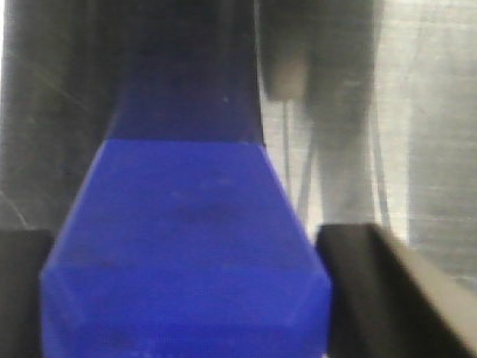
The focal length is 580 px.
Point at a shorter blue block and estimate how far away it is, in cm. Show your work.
Pixel: (186, 284)
Endpoints: (43, 273), (325, 273)
Size in the image = 325 - 43 = 282 px
True size ~ 4.5 cm
Distance from the camera = focal length * true size / size in the image = 580 * 4.5 / 282 = 9.3 cm
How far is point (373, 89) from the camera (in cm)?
15.4
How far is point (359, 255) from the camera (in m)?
0.114
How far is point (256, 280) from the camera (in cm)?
9.2
